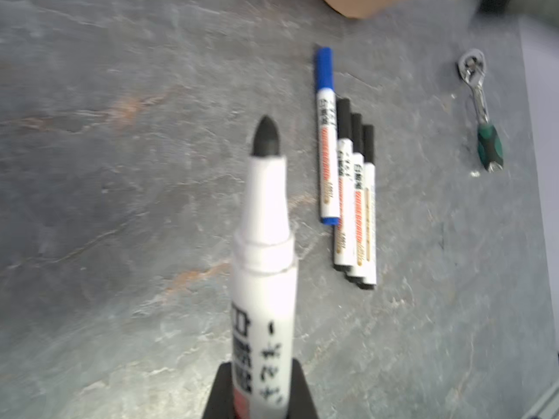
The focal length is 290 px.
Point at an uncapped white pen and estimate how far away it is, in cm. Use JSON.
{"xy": [265, 236], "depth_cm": 5.2}
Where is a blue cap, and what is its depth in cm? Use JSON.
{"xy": [323, 65], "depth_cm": 24.3}
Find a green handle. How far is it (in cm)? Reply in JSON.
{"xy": [479, 106], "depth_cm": 38.6}
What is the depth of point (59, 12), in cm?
15.6
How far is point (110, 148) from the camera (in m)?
0.16
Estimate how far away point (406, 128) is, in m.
0.32
